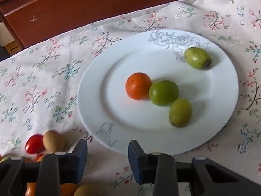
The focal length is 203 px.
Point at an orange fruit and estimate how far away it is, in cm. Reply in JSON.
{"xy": [138, 86], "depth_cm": 22.7}
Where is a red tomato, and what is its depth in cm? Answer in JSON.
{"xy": [34, 143], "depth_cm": 24.1}
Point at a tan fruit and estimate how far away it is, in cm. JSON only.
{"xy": [53, 140], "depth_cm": 22.8}
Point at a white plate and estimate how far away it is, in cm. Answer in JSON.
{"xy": [114, 110], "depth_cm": 24.5}
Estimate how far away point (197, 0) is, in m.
0.324
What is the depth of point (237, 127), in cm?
17.7
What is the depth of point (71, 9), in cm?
35.8
